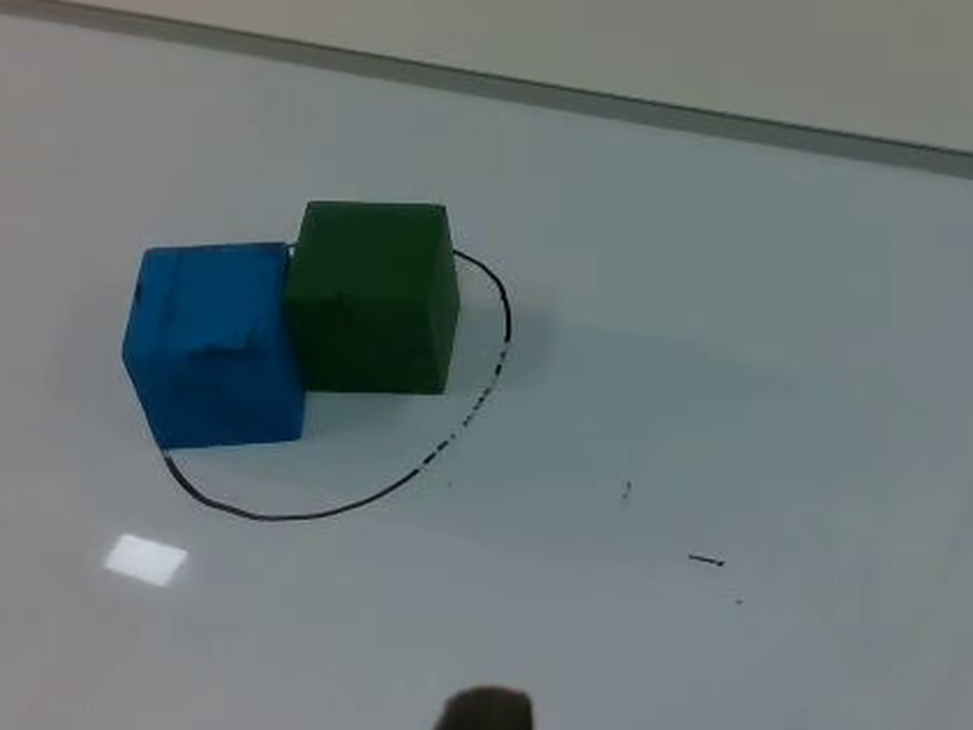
To start with the leftmost of the two items in the image, which should the arm pick up, the blue cube at <209, 354> or the green cube at <373, 273>?
A: the green cube B: the blue cube
Answer: B
Scanning upward from the bottom edge of the image, which of the black hand-drawn circle at <209, 502> or the blue cube at <209, 354> do you hit last?
A: the black hand-drawn circle B: the blue cube
Answer: B
If the blue cube at <209, 354> and the green cube at <373, 273> exchange spots in this image, where does the green cube at <373, 273> sit relative to the blue cube at <209, 354>, left or right?
A: right B: left
Answer: B
